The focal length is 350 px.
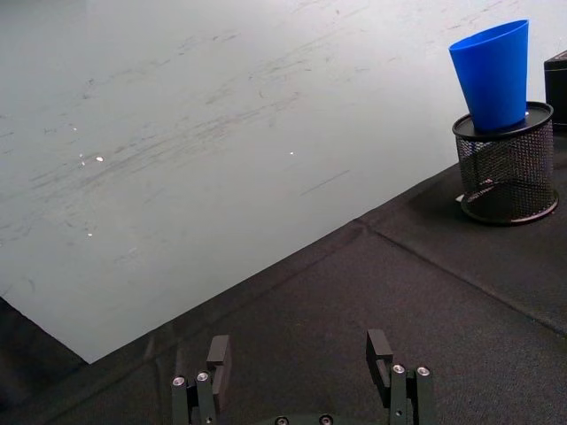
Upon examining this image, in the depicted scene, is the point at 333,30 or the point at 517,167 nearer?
the point at 517,167

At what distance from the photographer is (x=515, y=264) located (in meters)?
0.300

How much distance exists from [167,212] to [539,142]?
0.576 metres

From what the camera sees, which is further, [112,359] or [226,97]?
[226,97]

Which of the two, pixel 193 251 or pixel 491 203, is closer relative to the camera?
pixel 491 203

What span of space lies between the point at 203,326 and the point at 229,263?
0.347 metres

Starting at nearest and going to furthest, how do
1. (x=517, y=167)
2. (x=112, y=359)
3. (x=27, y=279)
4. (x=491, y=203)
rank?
(x=517, y=167) < (x=491, y=203) < (x=112, y=359) < (x=27, y=279)

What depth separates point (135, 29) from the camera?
0.556m

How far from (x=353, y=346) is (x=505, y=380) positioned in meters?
0.109

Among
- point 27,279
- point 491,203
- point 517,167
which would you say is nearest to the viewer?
point 517,167

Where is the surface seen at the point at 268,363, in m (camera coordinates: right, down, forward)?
(-0.014, 0.139, 0.308)

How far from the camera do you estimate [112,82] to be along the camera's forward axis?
0.569 metres

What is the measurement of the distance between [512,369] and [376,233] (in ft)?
0.697

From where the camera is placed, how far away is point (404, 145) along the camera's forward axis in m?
0.775

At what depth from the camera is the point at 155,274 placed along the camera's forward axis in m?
0.692

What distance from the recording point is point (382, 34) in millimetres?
680

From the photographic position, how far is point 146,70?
0.579 meters

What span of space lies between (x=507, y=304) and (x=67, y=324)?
731 mm

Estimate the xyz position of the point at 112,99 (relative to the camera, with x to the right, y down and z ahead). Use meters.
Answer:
(-0.286, -0.179, 0.578)

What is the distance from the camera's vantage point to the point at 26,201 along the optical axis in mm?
585

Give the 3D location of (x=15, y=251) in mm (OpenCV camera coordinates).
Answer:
(-470, 77, 603)

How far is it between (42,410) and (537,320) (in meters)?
0.470

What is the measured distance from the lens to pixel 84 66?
1.808 ft
